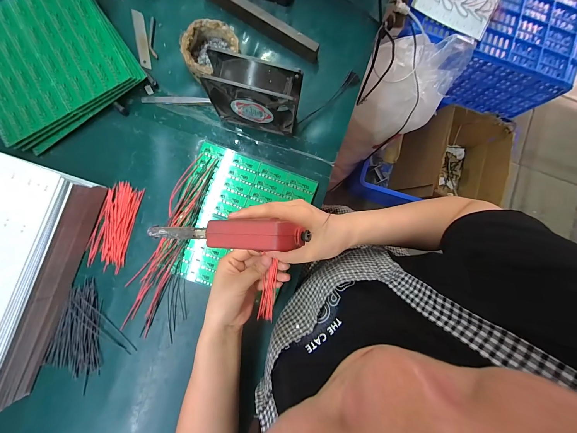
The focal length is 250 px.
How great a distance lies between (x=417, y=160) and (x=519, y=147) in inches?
25.32

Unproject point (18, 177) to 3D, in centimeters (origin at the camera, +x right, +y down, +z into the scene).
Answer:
(-35.2, -5.1, 33.0)

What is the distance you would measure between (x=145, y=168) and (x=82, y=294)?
0.701ft

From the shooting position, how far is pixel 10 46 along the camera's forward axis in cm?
37.3

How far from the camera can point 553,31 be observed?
792 mm

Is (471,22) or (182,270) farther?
(471,22)

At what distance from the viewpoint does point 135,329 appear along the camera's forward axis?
0.39 metres

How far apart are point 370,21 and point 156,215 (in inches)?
18.94

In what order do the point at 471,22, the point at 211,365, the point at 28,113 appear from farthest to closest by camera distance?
1. the point at 471,22
2. the point at 28,113
3. the point at 211,365

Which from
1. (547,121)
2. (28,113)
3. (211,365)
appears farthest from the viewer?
(547,121)

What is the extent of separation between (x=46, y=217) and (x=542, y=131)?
182.6 centimetres

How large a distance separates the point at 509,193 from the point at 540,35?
646mm

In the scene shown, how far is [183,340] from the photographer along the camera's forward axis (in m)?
0.40

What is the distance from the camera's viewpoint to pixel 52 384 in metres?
0.38

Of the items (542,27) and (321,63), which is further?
(542,27)

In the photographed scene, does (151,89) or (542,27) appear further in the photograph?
(542,27)

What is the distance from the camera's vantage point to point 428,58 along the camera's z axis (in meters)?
0.66

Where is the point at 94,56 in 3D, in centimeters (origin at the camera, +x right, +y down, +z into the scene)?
(-28.5, -23.6, 37.3)

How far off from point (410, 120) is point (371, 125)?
0.11 m

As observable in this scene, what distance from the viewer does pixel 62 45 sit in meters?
0.37

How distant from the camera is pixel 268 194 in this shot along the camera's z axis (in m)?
0.40

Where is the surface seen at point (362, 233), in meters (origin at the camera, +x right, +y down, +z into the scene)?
(0.091, 0.021, 0.312)

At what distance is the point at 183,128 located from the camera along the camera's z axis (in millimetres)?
410
